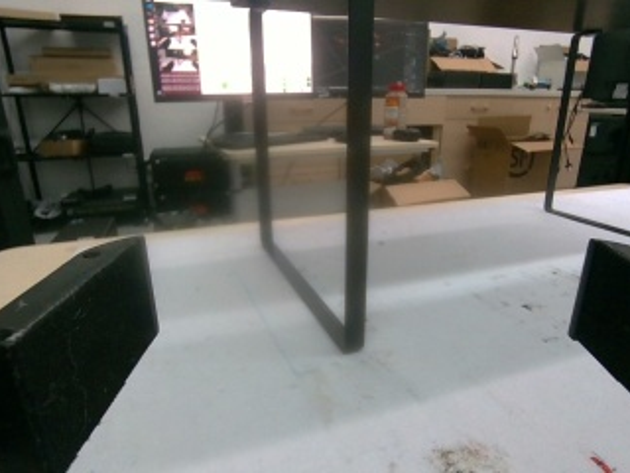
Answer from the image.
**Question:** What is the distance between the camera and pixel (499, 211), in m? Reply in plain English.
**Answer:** From the lens, pixel (499, 211) is about 0.526 m away.

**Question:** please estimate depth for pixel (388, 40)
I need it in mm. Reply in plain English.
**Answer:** Seen from the camera, pixel (388, 40) lies at a depth of 1774 mm.

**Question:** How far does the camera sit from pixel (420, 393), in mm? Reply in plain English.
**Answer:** In camera coordinates, pixel (420, 393) has a depth of 205 mm.

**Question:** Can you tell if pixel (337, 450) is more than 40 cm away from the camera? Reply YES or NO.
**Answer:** NO

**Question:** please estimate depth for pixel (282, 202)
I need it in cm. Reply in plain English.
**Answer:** The estimated depth of pixel (282, 202) from the camera is 184.9 cm.

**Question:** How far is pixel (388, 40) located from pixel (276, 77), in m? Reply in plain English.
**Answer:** The distance separating pixel (388, 40) and pixel (276, 77) is roughly 0.515 m.

